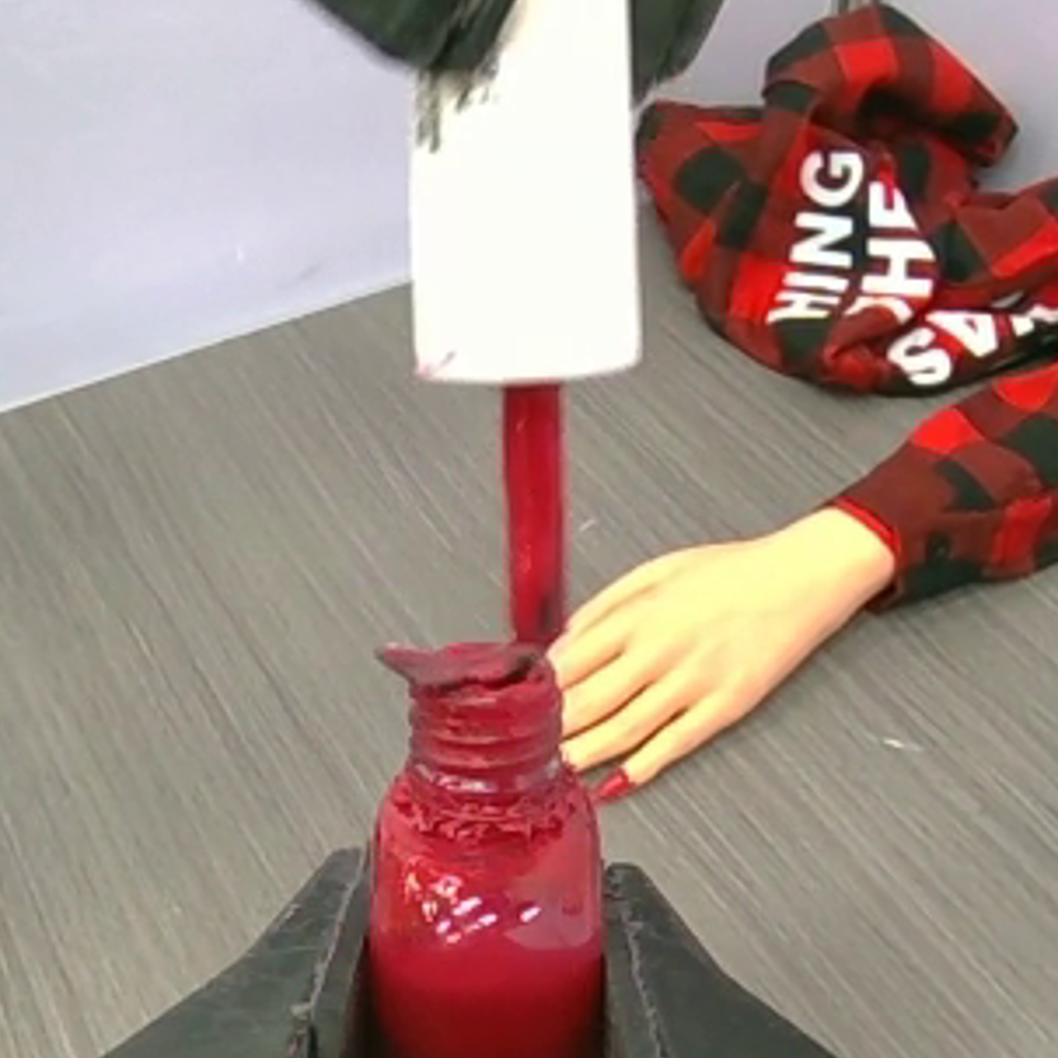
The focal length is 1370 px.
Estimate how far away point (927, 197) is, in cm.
75.7
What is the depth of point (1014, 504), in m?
0.605
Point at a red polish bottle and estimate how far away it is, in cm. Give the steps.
Pixel: (490, 846)
Edges: (368, 949), (602, 949)
Size in pixels = 602 - 368 = 234 px
Actual size: about 1.9 cm
Distance from the camera = focal length * actual size / size in pixels = 1370 * 1.9 / 234 = 11.1 cm
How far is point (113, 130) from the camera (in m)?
0.742
